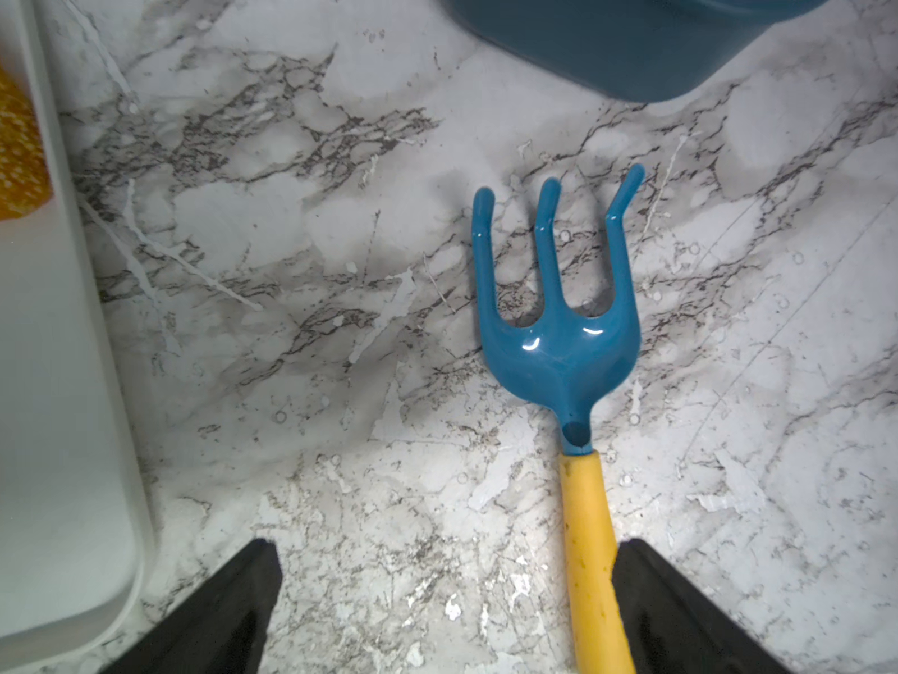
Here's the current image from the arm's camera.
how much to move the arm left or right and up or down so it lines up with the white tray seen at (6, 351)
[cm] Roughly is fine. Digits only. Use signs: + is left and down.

18, -1

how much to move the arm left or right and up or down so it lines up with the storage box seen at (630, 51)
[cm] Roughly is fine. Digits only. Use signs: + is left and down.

-7, -12

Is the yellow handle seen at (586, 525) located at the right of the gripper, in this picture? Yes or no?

Yes.

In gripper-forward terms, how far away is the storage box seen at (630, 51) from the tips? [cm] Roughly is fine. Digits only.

11

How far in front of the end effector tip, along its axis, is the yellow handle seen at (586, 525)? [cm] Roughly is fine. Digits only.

4

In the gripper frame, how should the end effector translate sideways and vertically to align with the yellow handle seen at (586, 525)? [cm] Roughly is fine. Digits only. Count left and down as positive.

-6, 4

